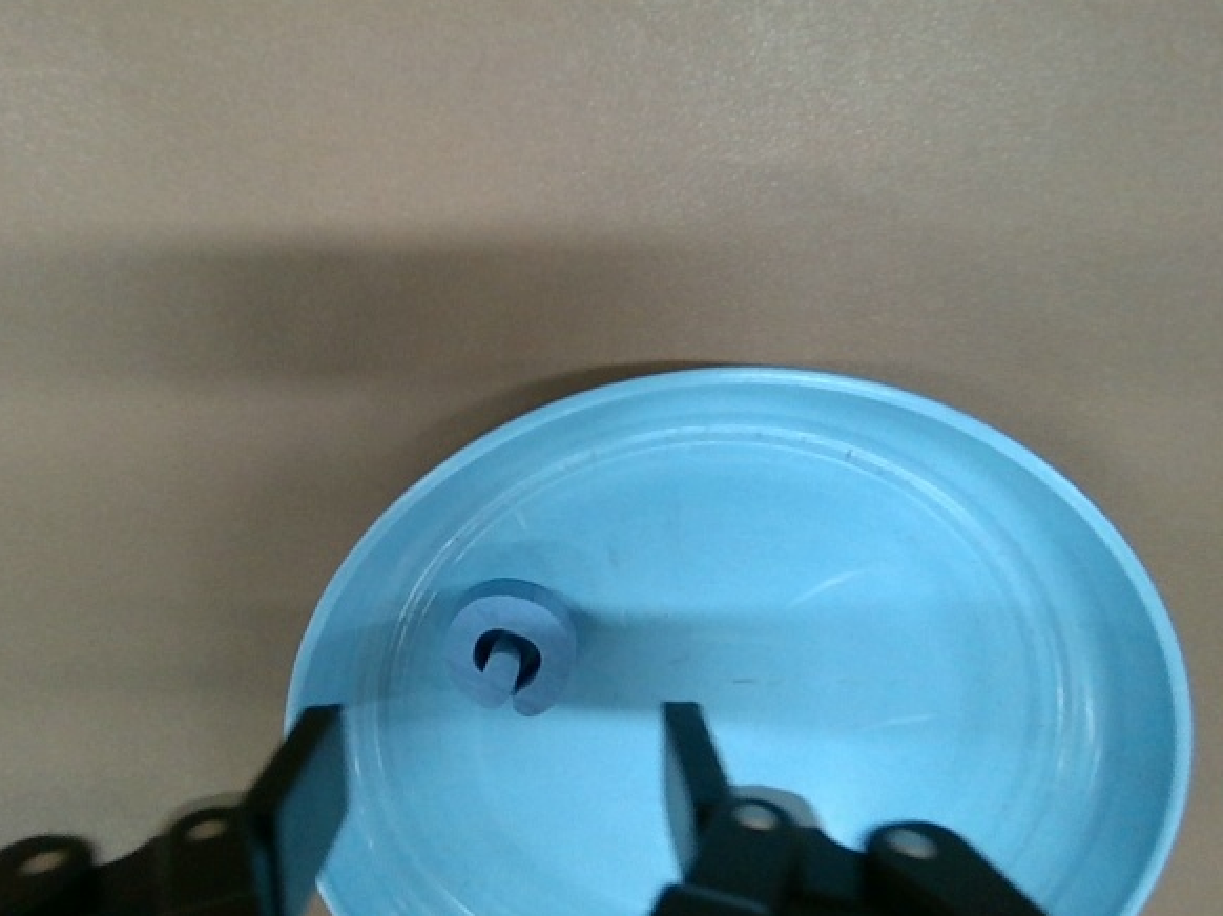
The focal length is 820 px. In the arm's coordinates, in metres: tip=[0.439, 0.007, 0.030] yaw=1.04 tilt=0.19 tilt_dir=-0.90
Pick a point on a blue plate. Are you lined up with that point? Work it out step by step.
Blue plate: pixel (913, 629)
Going straight down, the gripper lands at: (515, 668)
Offset right in the image ≈ 0.092 m
Offset up in the image ≈ 0.009 m
Image right, in the arm's axes = (cos(yaw), sin(yaw)) = (cos(1.04), sin(1.04)) = (0.506, 0.862)
Image up, in the arm's axes = (-sin(yaw), cos(yaw)) = (-0.862, 0.506)
Move = offset right · image right + offset up · image up = 0.092 · (0.506, 0.862) + 0.009 · (-0.862, 0.506) = (0.039, 0.084) m
Goal = tip + move = (0.439, 0.007) + (0.039, 0.084) = (0.478, 0.091) m
Distance to move = √(0.039² + 0.084²) = 0.093 m
Lined up (within 0.02 m)? 0.093 ≥ 0.02, so no
